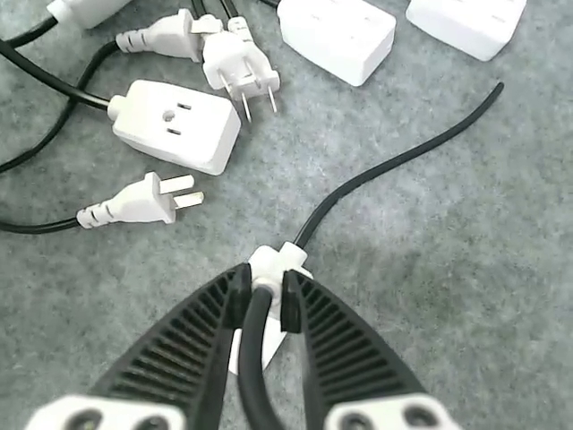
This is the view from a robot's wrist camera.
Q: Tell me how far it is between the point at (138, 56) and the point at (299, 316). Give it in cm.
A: Approximately 15.8 cm.
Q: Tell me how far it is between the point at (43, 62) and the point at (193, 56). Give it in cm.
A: Approximately 7.5 cm.
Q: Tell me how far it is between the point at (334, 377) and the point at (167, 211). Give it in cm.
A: Approximately 11.7 cm.
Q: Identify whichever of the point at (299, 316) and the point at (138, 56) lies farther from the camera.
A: The point at (138, 56).
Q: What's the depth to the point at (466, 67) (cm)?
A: Approximately 20.4 cm.
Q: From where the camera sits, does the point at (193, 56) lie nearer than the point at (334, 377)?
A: No.
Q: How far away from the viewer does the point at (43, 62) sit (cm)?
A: Approximately 19.7 cm.
